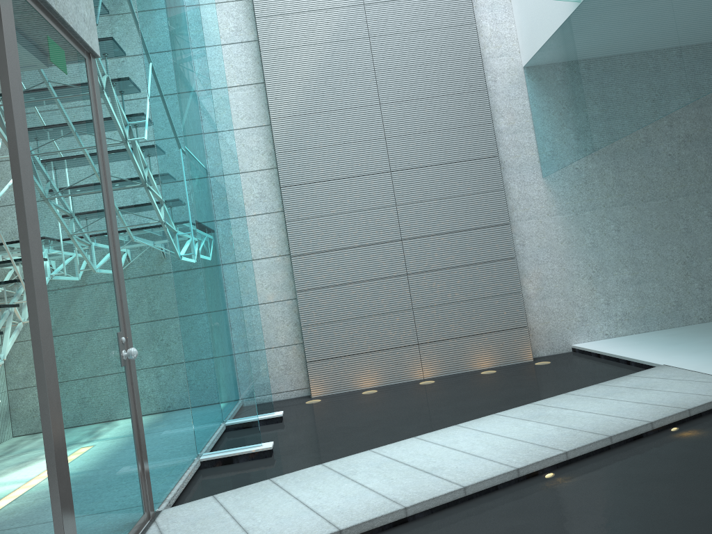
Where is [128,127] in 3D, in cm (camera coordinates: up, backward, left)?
(61, -319, 118)

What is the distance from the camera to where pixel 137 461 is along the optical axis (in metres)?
2.57

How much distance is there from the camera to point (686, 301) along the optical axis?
19.0 ft

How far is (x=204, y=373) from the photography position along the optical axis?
3.63 metres

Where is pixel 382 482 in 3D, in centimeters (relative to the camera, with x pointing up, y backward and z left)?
(-101, -262, -11)

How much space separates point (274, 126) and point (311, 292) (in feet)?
4.95

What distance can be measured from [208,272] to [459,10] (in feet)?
11.7

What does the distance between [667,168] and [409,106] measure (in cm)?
256

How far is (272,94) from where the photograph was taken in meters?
5.52

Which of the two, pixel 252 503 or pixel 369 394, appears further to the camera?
pixel 369 394

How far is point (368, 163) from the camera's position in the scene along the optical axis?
5.52 metres

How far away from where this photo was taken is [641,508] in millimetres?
2115

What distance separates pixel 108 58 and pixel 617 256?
15.4 feet

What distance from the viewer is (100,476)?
2164 mm

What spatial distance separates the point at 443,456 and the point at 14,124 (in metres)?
2.21

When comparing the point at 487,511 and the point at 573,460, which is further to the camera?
the point at 573,460

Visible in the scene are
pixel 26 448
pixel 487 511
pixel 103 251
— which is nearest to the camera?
pixel 487 511

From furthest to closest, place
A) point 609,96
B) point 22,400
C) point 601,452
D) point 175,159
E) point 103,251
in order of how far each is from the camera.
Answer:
point 22,400, point 609,96, point 175,159, point 601,452, point 103,251

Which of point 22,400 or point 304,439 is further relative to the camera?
point 22,400

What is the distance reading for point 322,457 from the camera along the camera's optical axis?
3397 mm

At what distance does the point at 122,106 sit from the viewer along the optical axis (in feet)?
10.3

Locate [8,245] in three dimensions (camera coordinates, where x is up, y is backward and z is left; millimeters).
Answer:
(4, -4400, 2480)

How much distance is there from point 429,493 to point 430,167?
3.57 m
